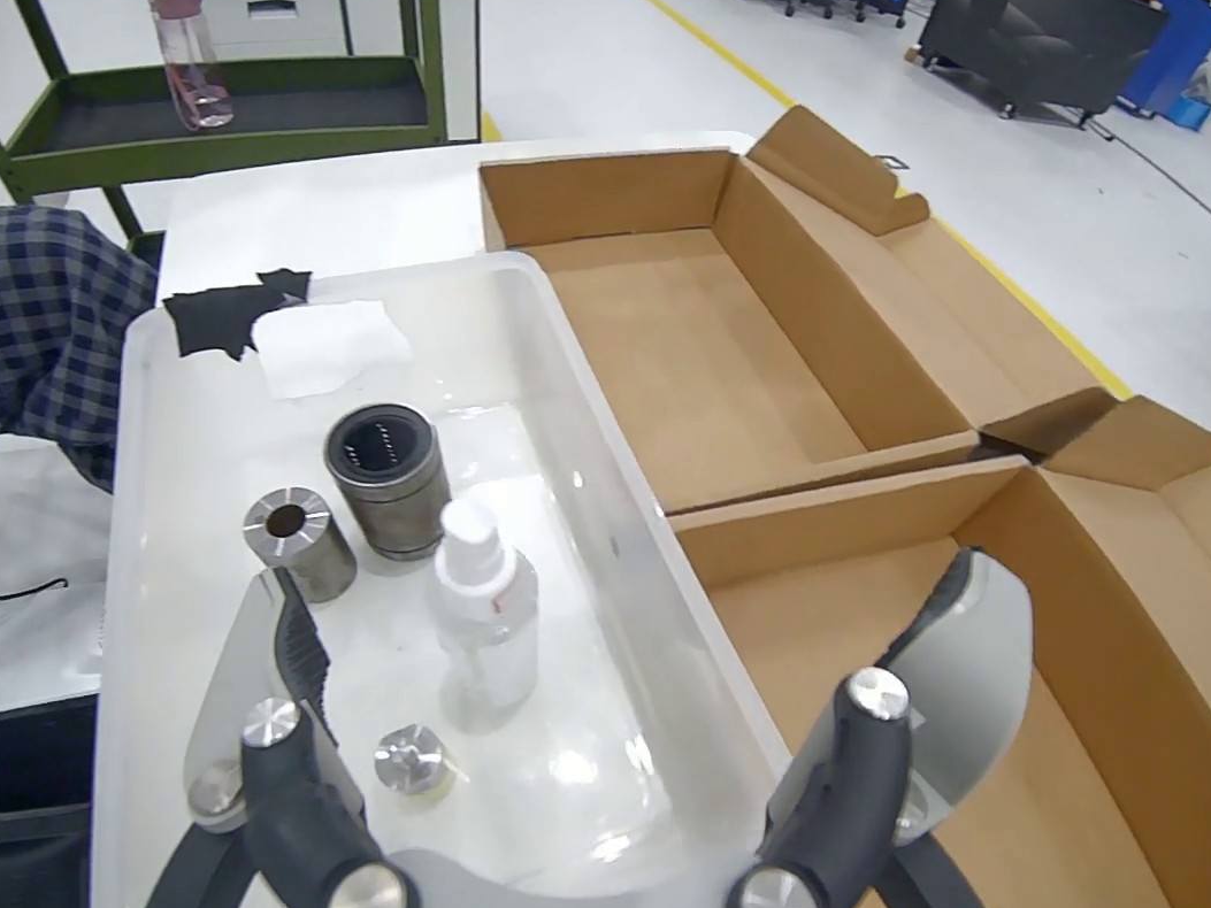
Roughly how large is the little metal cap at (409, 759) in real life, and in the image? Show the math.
Real size ≈ 2.6 cm
Edge pixels: (400, 729), (421, 793)
Size in pixels = sqrt((421 - 400)^2 + (793 - 729)^2) = 67 px
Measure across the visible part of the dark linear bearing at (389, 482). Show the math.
Real size ≈ 4.8 cm
Edge pixels: (348, 505), (441, 456)
Size in pixels = sqrt((441 - 348)^2 + (505 - 456)^2) = 105 px
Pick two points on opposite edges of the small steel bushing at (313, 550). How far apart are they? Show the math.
Real size ≈ 5.9 cm
Edge pixels: (261, 499), (349, 586)
Size in pixels = sqrt((349 - 261)^2 + (586 - 499)^2) = 124 px
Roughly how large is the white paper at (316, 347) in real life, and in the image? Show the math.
Real size ≈ 7.1 cm
Edge pixels: (262, 366), (393, 322)
Size in pixels = sqrt((393 - 262)^2 + (366 - 322)^2) = 138 px
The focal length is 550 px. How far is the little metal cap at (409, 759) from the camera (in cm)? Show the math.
Distance = focal length * real size / size in pixels = 550 * 2.6 / 67 = 21.3 cm
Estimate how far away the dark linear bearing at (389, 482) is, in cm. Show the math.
Distance = focal length * real size / size in pixels = 550 * 4.8 / 105 = 25.1 cm
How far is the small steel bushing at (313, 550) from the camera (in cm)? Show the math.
Distance = focal length * real size / size in pixels = 550 * 5.9 / 124 = 26.2 cm
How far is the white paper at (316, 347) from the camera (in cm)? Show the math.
Distance = focal length * real size / size in pixels = 550 * 7.1 / 138 = 28.3 cm
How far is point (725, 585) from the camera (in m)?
0.305
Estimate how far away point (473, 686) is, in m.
0.249
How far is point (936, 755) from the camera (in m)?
0.083
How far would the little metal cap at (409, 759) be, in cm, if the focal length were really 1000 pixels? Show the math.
Distance = focal length * real size / size in pixels = 1000 * 2.6 / 67 = 38.8 cm
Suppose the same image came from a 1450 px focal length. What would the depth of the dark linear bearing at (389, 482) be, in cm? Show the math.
Distance = focal length * real size / size in pixels = 1450 * 4.8 / 105 = 66.3 cm
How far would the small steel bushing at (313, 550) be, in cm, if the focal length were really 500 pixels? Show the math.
Distance = focal length * real size / size in pixels = 500 * 5.9 / 124 = 23.8 cm
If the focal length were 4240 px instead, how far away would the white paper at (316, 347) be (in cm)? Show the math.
Distance = focal length * real size / size in pixels = 4240 * 7.1 / 138 = 218.1 cm
